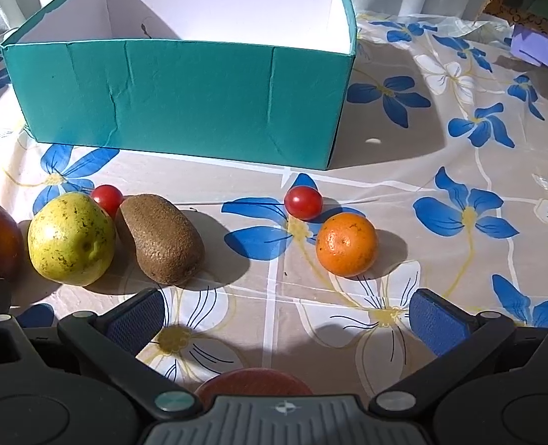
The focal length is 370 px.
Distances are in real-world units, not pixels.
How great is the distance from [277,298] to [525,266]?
0.702ft

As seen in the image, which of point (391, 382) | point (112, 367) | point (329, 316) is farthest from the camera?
point (329, 316)

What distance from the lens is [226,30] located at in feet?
1.356

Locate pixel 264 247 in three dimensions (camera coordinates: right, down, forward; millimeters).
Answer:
(-6, 17, 265)

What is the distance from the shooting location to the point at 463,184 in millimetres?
317

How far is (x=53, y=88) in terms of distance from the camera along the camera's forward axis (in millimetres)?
256

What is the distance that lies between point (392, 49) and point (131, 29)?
0.352 m

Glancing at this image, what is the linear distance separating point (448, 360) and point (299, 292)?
18.0cm

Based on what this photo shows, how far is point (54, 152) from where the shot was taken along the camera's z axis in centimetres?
30.5

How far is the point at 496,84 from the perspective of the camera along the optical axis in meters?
0.445

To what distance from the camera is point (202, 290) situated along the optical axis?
24.1 centimetres

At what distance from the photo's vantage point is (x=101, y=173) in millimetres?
293

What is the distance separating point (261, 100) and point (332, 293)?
0.144 meters

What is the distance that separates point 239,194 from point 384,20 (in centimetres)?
42.0

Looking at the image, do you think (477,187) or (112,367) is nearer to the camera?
(112,367)

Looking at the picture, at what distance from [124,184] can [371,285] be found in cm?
20.7

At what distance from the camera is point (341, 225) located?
237mm

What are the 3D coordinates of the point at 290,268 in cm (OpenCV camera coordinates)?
(1.1, 3.1, 25.7)

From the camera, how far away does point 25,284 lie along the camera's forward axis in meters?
0.227

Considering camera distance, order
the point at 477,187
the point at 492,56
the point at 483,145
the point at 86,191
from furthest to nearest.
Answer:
the point at 492,56, the point at 483,145, the point at 477,187, the point at 86,191

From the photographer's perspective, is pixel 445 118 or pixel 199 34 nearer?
pixel 445 118

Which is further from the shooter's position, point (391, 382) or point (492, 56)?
point (492, 56)

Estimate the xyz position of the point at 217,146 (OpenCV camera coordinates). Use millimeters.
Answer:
(-46, -61, 300)
